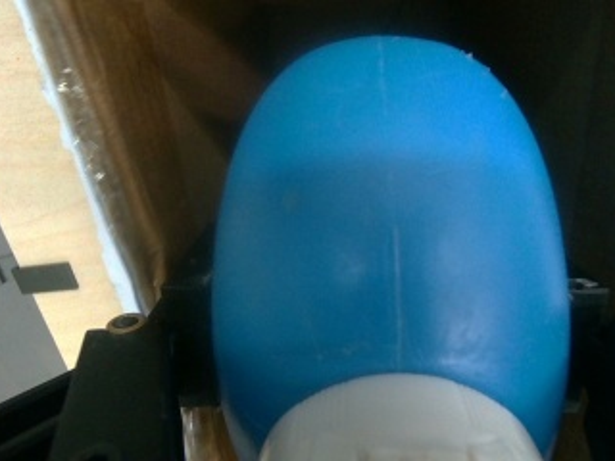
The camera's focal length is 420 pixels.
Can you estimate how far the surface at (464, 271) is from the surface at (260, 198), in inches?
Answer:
1.4 in
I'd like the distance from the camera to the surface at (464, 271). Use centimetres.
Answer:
6.3 cm
